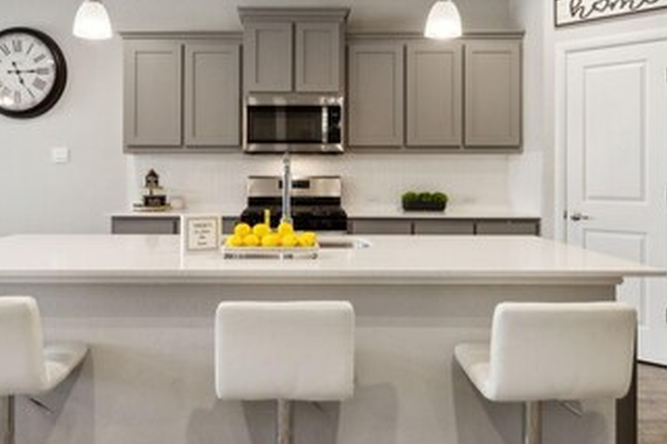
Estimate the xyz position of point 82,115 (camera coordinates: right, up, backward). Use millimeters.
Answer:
(-2082, 891, -4993)

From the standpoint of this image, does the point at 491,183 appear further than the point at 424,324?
Yes

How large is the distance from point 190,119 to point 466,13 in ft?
7.89

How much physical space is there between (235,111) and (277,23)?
0.73m

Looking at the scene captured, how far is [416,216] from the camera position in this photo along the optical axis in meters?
4.62

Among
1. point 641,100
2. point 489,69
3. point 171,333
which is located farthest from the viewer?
point 489,69

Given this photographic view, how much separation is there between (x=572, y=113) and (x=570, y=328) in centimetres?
282

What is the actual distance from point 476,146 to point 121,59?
9.58 feet

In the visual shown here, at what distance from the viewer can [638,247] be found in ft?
13.5

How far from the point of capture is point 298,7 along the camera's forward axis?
4662 millimetres

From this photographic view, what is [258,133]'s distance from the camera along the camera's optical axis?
4738 millimetres

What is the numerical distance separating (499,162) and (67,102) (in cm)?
358

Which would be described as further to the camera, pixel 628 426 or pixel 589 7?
pixel 589 7

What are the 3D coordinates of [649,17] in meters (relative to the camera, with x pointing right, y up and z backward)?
(1.94, 1.28, -3.92)

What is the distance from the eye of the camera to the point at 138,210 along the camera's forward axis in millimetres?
4730

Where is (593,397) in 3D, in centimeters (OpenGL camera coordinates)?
(74, -49, -192)

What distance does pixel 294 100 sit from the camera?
15.3 ft

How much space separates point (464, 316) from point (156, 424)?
1.17 metres

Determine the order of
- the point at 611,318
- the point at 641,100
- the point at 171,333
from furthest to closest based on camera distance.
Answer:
the point at 641,100 → the point at 171,333 → the point at 611,318

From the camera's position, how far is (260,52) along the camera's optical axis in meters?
4.58

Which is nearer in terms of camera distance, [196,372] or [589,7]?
[196,372]

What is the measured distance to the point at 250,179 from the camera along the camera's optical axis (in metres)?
4.97

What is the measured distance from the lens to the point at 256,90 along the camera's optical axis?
15.1ft
